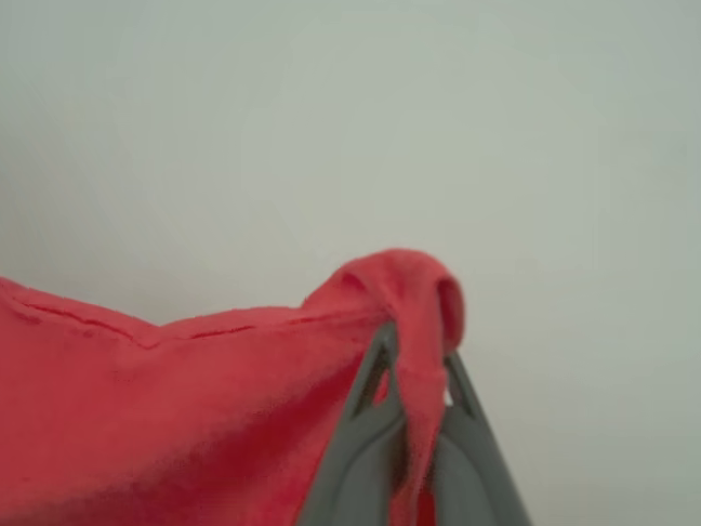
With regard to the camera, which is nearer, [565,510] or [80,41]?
[565,510]

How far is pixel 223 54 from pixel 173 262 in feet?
0.378

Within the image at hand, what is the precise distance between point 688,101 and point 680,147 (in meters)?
0.028

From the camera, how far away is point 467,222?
0.254 m

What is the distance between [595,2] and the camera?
0.310 meters

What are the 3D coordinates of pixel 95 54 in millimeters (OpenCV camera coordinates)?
(-139, -114, 313)

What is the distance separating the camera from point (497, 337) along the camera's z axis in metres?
0.258

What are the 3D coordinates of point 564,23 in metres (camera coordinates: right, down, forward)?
(0.126, -0.142, 0.311)

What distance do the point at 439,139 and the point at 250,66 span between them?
0.338 ft

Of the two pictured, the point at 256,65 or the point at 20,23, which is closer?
the point at 256,65

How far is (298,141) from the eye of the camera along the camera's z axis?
0.917ft

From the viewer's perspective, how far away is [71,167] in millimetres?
327

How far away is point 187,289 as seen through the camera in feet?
1.033

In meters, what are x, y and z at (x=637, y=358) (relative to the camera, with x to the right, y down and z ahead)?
(0.136, 0.045, 0.236)

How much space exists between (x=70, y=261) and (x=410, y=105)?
224 mm

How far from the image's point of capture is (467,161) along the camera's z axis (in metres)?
0.263

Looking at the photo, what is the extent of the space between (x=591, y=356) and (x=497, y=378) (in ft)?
0.155

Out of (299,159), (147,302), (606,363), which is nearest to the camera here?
(606,363)

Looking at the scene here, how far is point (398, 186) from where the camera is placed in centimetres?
26.4

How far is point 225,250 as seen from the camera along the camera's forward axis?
0.989 ft

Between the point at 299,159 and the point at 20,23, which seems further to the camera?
the point at 20,23

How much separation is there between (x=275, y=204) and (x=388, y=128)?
0.071 m

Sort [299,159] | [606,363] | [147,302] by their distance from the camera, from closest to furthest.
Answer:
[606,363]
[299,159]
[147,302]
